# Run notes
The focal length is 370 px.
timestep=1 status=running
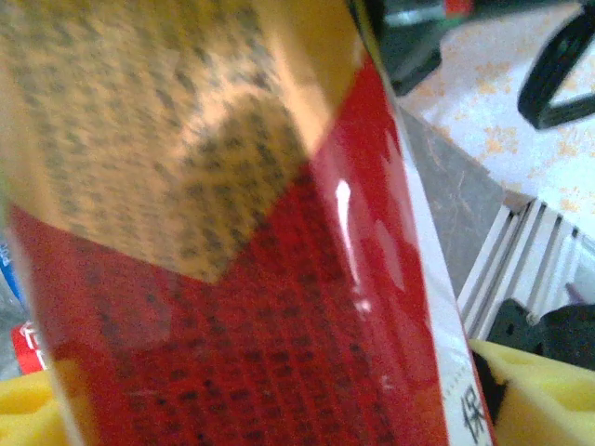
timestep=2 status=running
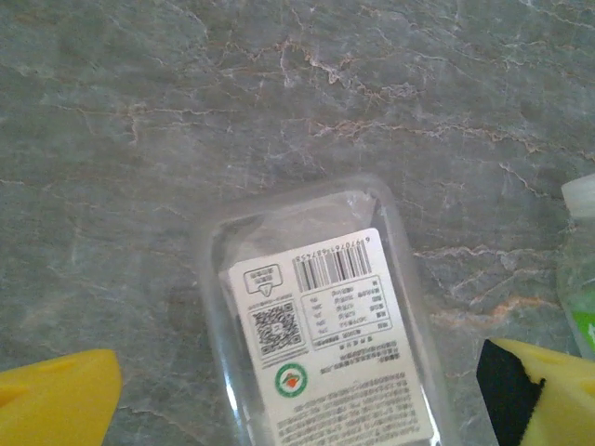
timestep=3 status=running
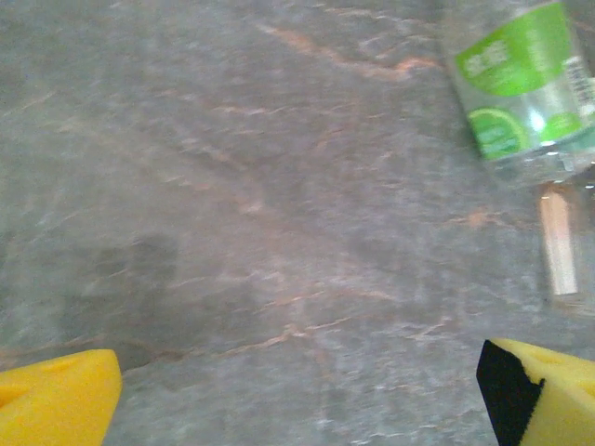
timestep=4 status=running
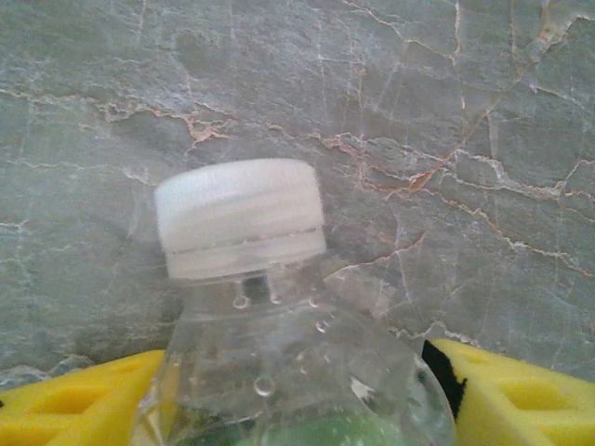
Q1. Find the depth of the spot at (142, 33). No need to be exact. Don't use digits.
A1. Ten centimetres

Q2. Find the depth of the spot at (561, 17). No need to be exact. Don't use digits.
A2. Thirteen centimetres

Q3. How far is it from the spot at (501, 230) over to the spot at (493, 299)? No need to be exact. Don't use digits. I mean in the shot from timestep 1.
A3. Twelve centimetres

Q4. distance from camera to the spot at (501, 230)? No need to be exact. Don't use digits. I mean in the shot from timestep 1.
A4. Fifty-two centimetres

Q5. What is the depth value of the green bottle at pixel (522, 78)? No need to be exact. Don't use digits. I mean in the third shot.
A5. Twenty-one centimetres

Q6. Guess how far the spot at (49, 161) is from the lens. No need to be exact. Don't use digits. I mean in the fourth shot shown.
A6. Nine centimetres

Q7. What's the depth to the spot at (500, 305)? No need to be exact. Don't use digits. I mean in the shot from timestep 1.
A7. Forty-four centimetres

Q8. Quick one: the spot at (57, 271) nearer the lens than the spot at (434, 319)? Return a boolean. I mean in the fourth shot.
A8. True

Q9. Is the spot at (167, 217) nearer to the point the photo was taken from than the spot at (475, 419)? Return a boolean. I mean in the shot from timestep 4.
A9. False

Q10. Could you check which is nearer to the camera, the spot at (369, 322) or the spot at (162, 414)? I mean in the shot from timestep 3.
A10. The spot at (162, 414)

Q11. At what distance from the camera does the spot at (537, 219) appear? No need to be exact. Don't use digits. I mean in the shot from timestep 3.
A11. Twenty-seven centimetres

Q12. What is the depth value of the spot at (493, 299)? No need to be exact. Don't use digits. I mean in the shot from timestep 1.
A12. Forty-five centimetres

